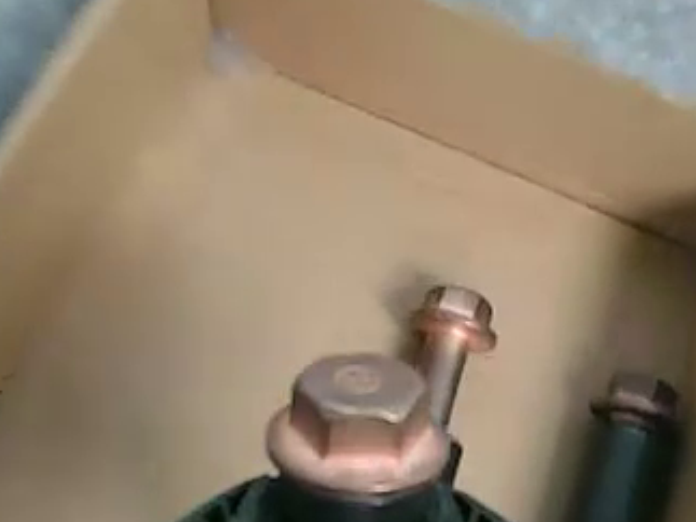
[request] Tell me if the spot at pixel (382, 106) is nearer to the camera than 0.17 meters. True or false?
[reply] False.
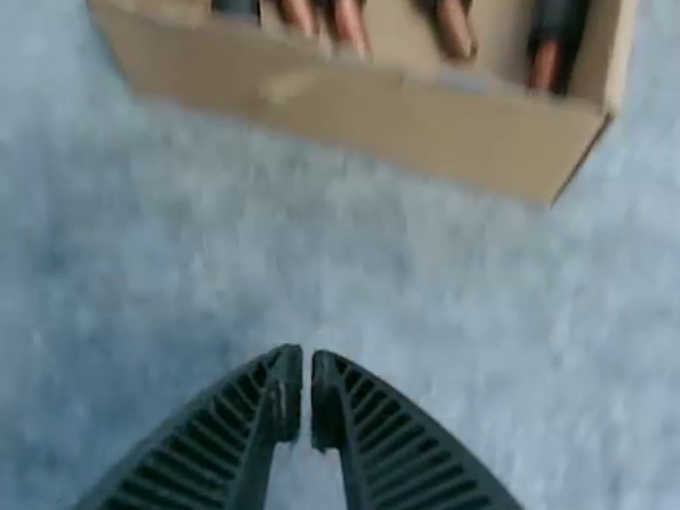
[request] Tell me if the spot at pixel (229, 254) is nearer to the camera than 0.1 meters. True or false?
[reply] False.
